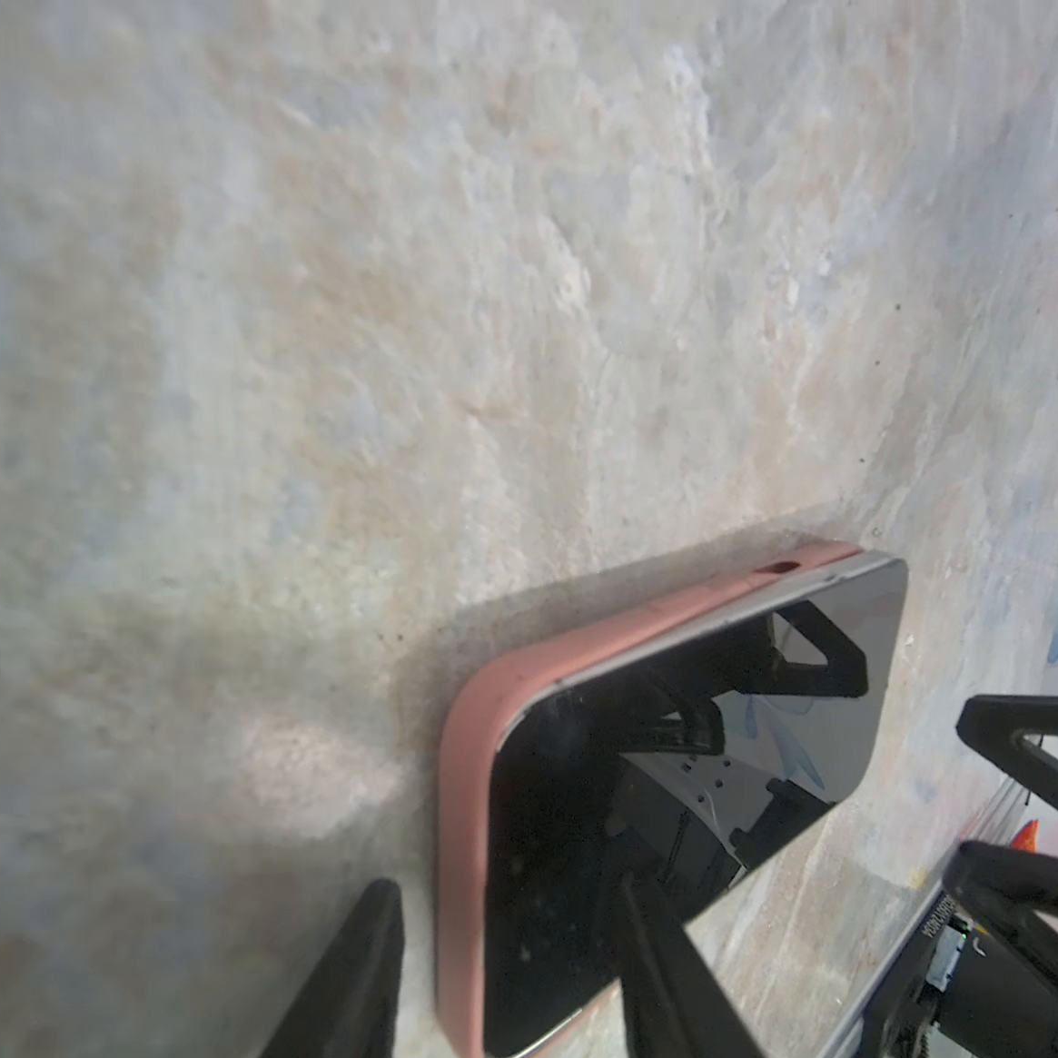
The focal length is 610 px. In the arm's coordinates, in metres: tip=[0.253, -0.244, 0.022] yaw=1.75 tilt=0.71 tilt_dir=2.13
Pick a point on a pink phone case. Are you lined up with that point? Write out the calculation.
Pink phone case: pixel (461, 850)
Spot straight below the gripper: (495, 903)
Offset right in the image ≈ -0.003 m
Offset up in the image ≈ 0.009 m
Image right, in the arm's axes = (cos(yaw), sin(yaw)) = (cos(1.75), sin(1.75)) = (-0.178, 0.984)
Image up, in the arm's axes = (-sin(yaw), cos(yaw)) = (-0.984, -0.178)
Move = offset right × image right + offset up × image up = -0.003 × (-0.178, 0.984) + 0.009 × (-0.984, -0.178) = (-0.008, -0.005) m
Target = tip + move = (0.253, -0.244) + (-0.008, -0.005) = (0.245, -0.249) m
Distance to move = √((-0.008)² + (-0.005)²) = 0.009 m
Lined up (within 0.02 m)? 0.009 < 0.02, so yes
